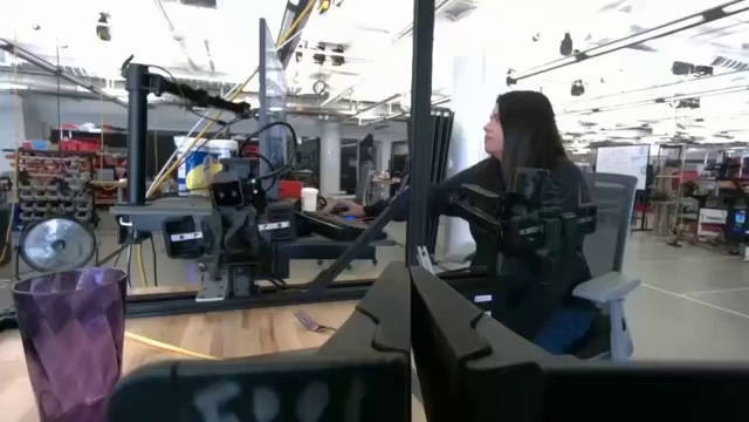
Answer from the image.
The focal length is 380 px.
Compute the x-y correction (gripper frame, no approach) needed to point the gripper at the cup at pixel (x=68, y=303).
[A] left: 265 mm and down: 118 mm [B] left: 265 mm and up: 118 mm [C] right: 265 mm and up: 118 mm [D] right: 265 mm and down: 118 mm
[A]
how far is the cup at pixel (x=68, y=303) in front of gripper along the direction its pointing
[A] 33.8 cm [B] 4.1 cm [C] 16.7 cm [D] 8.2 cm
[C]
